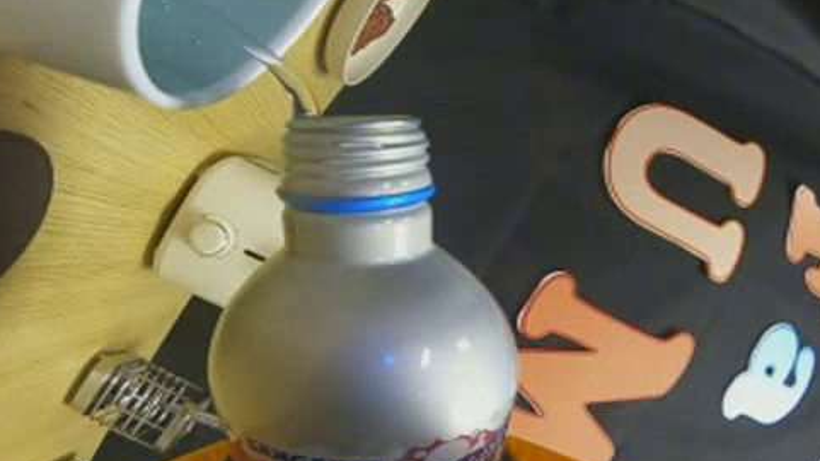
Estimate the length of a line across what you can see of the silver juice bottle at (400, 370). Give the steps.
Real size ≈ 6.2 cm
Endpoints: (217, 327), (513, 397)
Apparent size = √((513 - 217)² + (397 - 327)²) = 304 px
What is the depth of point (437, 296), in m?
0.103
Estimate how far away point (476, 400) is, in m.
0.102
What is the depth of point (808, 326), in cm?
71.0
